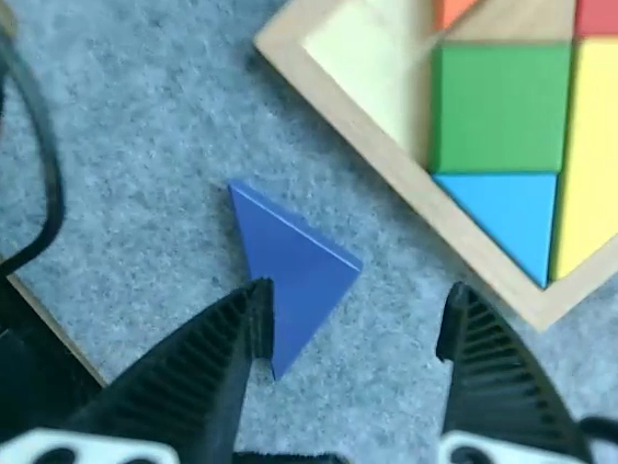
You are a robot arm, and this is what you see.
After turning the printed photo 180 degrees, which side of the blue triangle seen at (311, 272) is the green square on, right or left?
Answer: left
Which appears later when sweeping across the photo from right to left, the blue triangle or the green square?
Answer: the blue triangle
